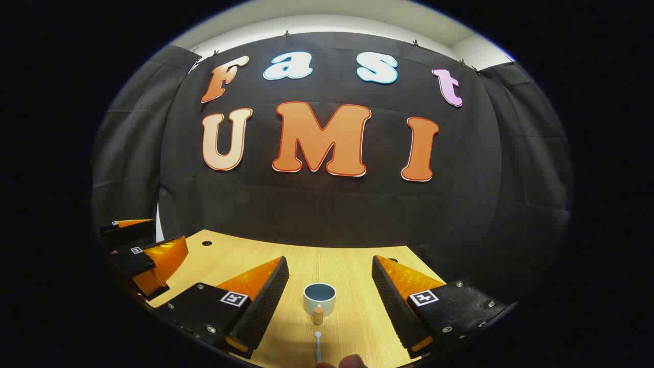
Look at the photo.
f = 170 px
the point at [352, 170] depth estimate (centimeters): 60.2
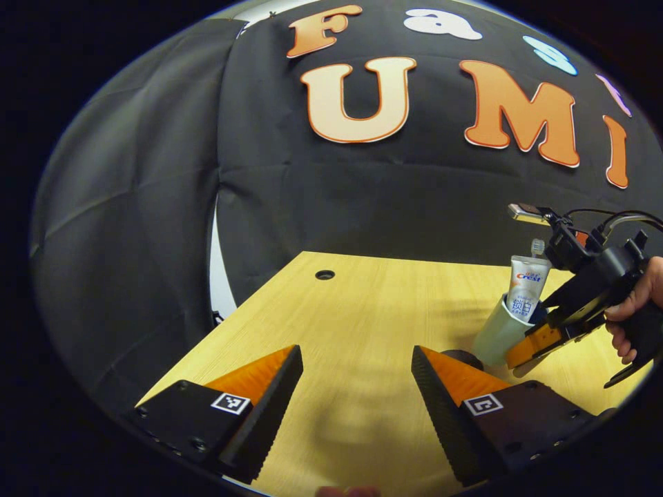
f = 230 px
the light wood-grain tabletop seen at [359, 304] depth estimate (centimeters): 50.5
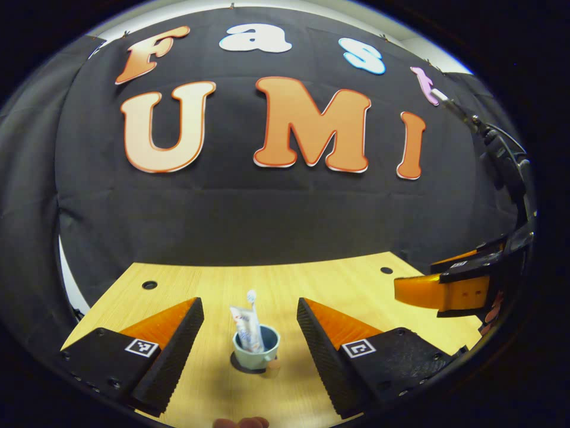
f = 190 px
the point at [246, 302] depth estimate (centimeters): 49.7
